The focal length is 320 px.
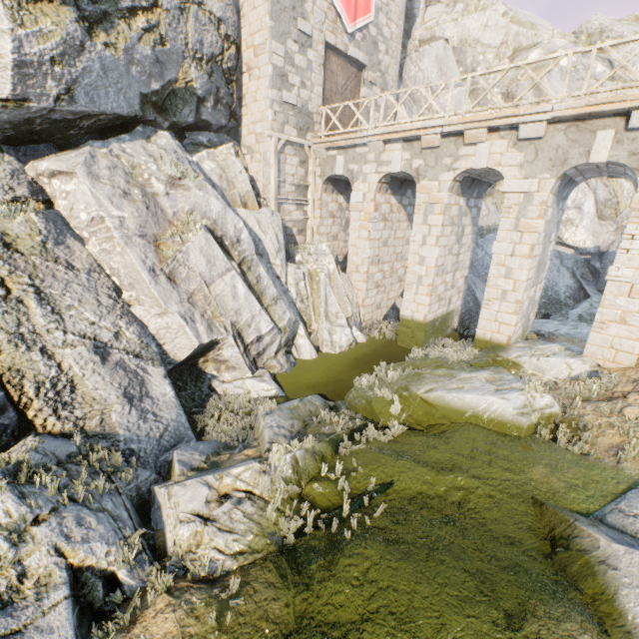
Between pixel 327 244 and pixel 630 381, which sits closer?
pixel 630 381

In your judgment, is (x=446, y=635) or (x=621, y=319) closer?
(x=446, y=635)

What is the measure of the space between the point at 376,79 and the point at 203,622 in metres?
21.0

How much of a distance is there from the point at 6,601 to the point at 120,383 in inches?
164

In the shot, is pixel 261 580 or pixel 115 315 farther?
pixel 115 315

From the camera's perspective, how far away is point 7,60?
667 cm

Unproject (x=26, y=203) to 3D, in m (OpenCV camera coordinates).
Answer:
(-6.99, -2.77, 7.62)

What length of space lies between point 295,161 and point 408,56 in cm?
1380

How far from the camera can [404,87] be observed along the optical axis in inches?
801

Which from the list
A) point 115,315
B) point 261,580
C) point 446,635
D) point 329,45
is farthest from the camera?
point 329,45

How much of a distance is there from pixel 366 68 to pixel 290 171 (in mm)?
7267

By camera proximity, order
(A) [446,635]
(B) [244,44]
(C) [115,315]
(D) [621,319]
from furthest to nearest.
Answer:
(B) [244,44]
(D) [621,319]
(C) [115,315]
(A) [446,635]

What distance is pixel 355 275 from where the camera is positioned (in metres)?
14.5

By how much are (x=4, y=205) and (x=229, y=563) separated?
8.85 metres

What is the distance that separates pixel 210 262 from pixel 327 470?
6665mm

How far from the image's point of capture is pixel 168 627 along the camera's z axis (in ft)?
13.5

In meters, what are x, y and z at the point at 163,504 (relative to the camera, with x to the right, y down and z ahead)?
(-2.85, 3.38, 5.82)

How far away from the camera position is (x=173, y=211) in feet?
31.8

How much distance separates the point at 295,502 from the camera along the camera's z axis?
17.9 ft

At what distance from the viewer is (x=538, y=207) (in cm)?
948

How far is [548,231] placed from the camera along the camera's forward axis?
10820 millimetres

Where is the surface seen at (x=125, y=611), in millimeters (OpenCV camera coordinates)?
(-2726, 4099, 4484)

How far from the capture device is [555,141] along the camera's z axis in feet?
29.2
